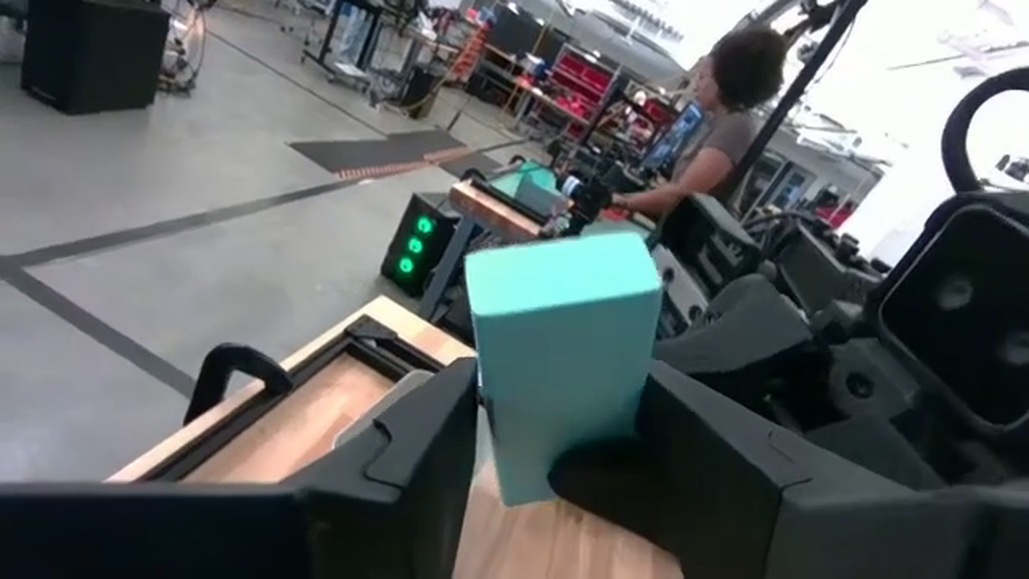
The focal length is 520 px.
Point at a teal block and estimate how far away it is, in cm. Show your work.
Position in the image: (561, 336)
Edge pixels: (478, 379), (652, 358)
Span in the image = √((652 - 478)² + (379 - 358)²) = 175 px
True span ≈ 3.1 cm
Distance = focal length × true span / span in the image = 520 × 3.1 / 175 = 9.2 cm
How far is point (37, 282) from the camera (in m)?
1.678
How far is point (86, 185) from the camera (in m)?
2.207
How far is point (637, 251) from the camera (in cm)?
8.6
